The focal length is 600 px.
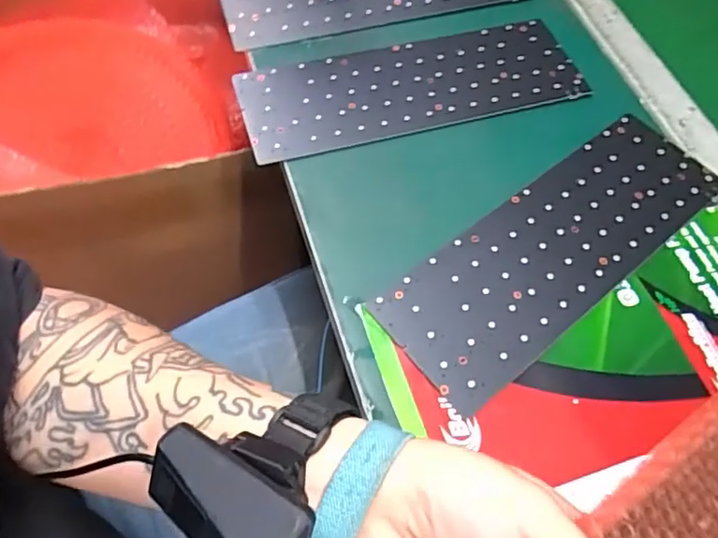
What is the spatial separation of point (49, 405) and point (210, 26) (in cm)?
96.2

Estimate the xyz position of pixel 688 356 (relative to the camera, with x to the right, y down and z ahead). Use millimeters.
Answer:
(211, 55, 397)

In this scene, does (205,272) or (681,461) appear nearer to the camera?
(681,461)

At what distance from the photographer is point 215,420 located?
0.28 m

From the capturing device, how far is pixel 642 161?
1.535 ft

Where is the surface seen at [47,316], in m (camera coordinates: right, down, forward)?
(-0.163, 0.025, 0.311)

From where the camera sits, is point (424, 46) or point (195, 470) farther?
point (424, 46)

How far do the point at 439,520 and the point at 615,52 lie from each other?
0.46 metres

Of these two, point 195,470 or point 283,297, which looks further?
point 283,297

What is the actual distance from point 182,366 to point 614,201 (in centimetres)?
32.8

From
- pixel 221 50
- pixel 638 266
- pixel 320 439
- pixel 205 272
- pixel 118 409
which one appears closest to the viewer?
pixel 320 439

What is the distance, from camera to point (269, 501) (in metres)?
0.23

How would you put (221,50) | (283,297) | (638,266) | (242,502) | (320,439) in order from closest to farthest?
(242,502) → (320,439) → (638,266) → (283,297) → (221,50)

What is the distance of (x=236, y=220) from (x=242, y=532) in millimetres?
532

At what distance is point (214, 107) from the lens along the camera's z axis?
0.88 metres

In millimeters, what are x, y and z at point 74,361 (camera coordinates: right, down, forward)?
(-142, 46, 297)

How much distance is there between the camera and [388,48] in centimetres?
50.3

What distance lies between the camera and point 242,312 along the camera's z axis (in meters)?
0.58

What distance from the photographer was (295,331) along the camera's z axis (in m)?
0.56

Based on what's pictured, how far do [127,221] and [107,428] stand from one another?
481 mm

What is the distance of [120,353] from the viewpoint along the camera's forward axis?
0.30 metres

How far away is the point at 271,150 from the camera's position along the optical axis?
0.44 meters

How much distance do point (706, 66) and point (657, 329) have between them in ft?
3.70
